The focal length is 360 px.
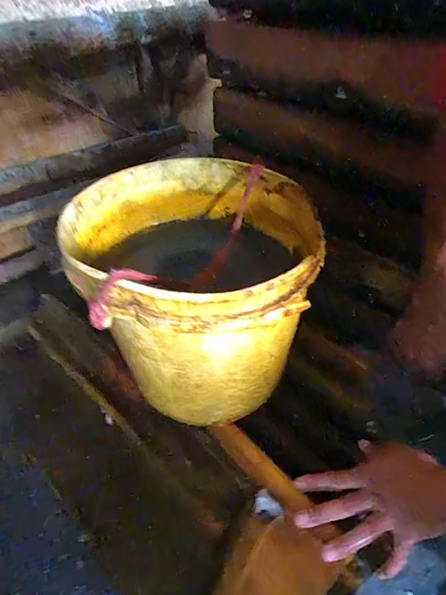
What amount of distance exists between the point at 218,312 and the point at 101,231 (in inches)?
8.61

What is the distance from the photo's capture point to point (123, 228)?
1.519 feet

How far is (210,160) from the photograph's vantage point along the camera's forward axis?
1.445ft

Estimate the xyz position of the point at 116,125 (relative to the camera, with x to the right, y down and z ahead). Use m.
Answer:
(-0.331, -0.535, 1.114)

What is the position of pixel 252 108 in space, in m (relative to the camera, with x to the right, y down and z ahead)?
(0.052, -0.333, 0.629)

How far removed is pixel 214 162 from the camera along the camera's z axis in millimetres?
441

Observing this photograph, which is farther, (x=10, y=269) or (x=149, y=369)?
(x=10, y=269)

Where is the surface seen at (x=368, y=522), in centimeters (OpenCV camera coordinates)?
(15.3, 23.7, 37.6)

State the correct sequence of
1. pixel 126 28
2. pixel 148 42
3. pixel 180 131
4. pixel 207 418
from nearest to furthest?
pixel 207 418, pixel 126 28, pixel 148 42, pixel 180 131

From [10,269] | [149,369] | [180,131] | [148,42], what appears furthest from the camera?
[180,131]

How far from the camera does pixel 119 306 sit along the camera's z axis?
0.310m

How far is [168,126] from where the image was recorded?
1.240 metres

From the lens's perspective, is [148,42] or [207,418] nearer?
[207,418]

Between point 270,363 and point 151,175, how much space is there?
27.3cm

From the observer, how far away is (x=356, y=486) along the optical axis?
401 mm

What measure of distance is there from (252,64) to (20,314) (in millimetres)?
1083

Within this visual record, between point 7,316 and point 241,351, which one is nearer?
point 241,351

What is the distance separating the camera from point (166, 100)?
1.113 metres

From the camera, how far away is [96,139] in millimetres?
1195

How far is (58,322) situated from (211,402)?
0.375 meters

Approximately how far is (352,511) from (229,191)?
15.60 inches

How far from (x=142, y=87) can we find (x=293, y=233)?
81.9cm

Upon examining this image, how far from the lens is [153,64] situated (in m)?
0.915
